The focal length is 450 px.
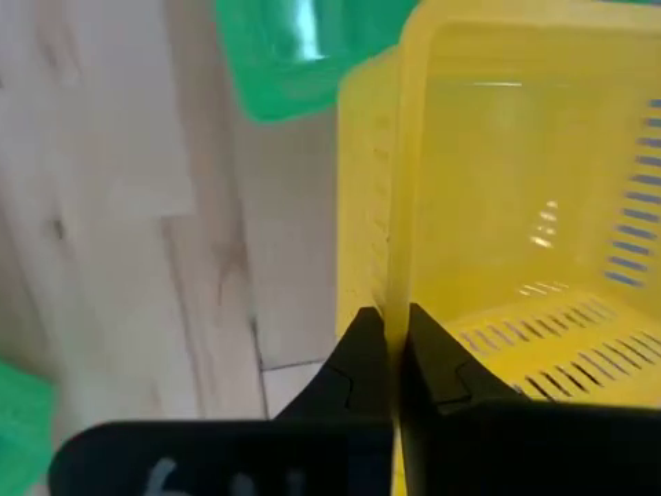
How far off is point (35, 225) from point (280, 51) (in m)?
0.157

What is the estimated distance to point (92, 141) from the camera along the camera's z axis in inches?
8.96

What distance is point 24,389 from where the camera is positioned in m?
0.238

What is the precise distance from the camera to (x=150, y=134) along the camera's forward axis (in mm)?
233

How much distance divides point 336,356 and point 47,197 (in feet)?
0.722

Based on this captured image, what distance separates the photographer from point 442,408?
0.060 metres

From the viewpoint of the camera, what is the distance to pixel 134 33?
0.215 metres

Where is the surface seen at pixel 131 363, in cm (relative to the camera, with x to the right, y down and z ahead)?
(-12.4, 7.2, 27.8)

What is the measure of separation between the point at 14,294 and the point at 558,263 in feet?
0.941

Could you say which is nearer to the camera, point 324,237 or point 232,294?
point 324,237

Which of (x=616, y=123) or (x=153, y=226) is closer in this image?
(x=616, y=123)

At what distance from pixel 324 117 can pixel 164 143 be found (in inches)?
3.47

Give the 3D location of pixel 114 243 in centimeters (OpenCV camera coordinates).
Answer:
(-12.0, -0.3, 24.9)

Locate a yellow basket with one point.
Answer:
(547, 207)

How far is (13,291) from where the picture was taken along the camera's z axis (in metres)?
0.245

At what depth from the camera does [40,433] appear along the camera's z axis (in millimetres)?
226

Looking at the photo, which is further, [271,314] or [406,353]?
[271,314]

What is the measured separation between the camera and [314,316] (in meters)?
0.249
